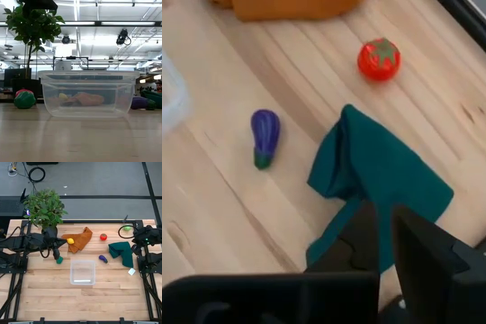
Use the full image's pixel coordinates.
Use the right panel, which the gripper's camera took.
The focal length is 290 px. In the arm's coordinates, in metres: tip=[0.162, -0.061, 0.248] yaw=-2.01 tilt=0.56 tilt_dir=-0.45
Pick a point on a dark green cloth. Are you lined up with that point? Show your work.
Dark green cloth: pixel (375, 183)
Going straight down, the gripper lands at: (360, 222)
Error right in the image ≈ 0.015 m
Error up in the image ≈ 0.040 m
Image right, in the arm's axes = (cos(yaw), sin(yaw)) = (cos(-2.01), sin(-2.01)) = (-0.425, -0.905)
Image up, in the arm's axes = (-sin(yaw), cos(yaw)) = (0.905, -0.425)
Move = error right × image right + error up × image up = 0.015 × (-0.425, -0.905) + 0.040 × (0.905, -0.425) = (0.030, -0.031) m
Target = tip + move = (0.162, -0.061) + (0.030, -0.031) = (0.192, -0.092) m
Distance to move = √(0.030² + (-0.031)²) = 0.043 m
Lined up (within 0.02 m)? 0.043 ≥ 0.02, so no
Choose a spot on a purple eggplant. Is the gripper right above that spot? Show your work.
Purple eggplant: pixel (264, 133)
Going straight down, the gripper lands at: (360, 222)
Error right in the image ≈ -0.115 m
Error up in the image ≈ 0.104 m
Image right, in the arm's axes = (cos(yaw), sin(yaw)) = (cos(-2.01), sin(-2.01)) = (-0.425, -0.905)
Image up, in the arm's axes = (-sin(yaw), cos(yaw)) = (0.905, -0.425)
Move = error right × image right + error up × image up = -0.115 × (-0.425, -0.905) + 0.104 × (0.905, -0.425) = (0.143, 0.060) m
Target = tip + move = (0.162, -0.061) + (0.143, 0.060) = (0.305, -0.001) m
Distance to move = √(0.143² + 0.060²) = 0.155 m
Lined up (within 0.02 m)? 0.155 ≥ 0.02, so no
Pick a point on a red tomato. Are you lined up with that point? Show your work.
Red tomato: pixel (379, 58)
Going straight down, the gripper lands at: (360, 222)
Error right in the image ≈ 0.023 m
Error up in the image ≈ 0.195 m
Image right, in the arm's axes = (cos(yaw), sin(yaw)) = (cos(-2.01), sin(-2.01)) = (-0.425, -0.905)
Image up, in the arm's axes = (-sin(yaw), cos(yaw)) = (0.905, -0.425)
Move = error right × image right + error up × image up = 0.023 × (-0.425, -0.905) + 0.195 × (0.905, -0.425) = (0.167, -0.104) m
Target = tip + move = (0.162, -0.061) + (0.167, -0.104) = (0.329, -0.165) m
Distance to move = √(0.167² + (-0.104)²) = 0.197 m
Lined up (within 0.02 m)? 0.197 ≥ 0.02, so no
